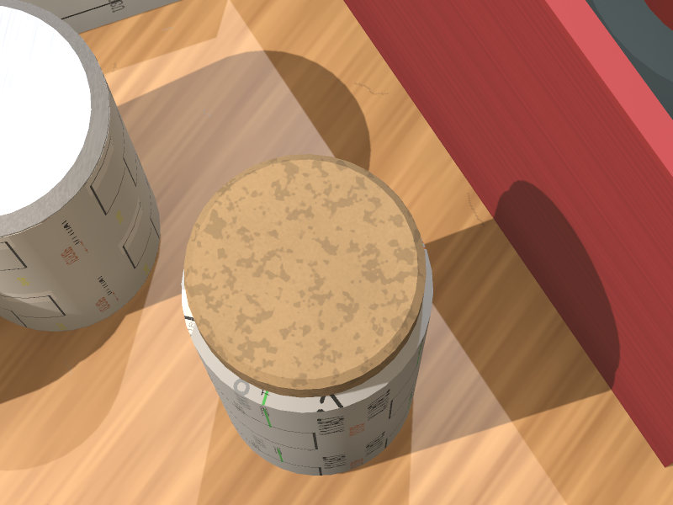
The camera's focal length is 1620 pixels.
<question>Compare the jar seen at (310, 310) with the spot at (348, 5): which one is closer to the camera?
a. the spot at (348, 5)
b. the jar seen at (310, 310)</question>
<answer>b</answer>
<question>How much farther into the scene does the spot at (352, 449) lie than the spot at (334, 288)?
a. 42 millimetres
b. 89 millimetres
c. 190 millimetres
d. 20 millimetres</question>
<answer>b</answer>
<question>How much further from the camera does the spot at (329, 482) appear to be than the spot at (304, 284)?
a. 68 millimetres
b. 139 millimetres
c. 287 millimetres</question>
<answer>b</answer>
<question>I'd like the distance from the camera to the spot at (60, 147).
a. 412 millimetres
b. 230 millimetres</question>
<answer>a</answer>
<question>What's the depth of the spot at (451, 243) in this frame?
a. 531 millimetres
b. 1089 millimetres</question>
<answer>a</answer>
<question>dist the jar seen at (310, 310) to the spot at (329, 482)?
a. 153 millimetres
b. 243 millimetres
c. 97 millimetres</question>
<answer>a</answer>
<question>Next, the distance between the spot at (451, 243) and the spot at (334, 288).
a. 164 millimetres
b. 1650 millimetres
c. 354 millimetres
d. 764 millimetres</question>
<answer>a</answer>
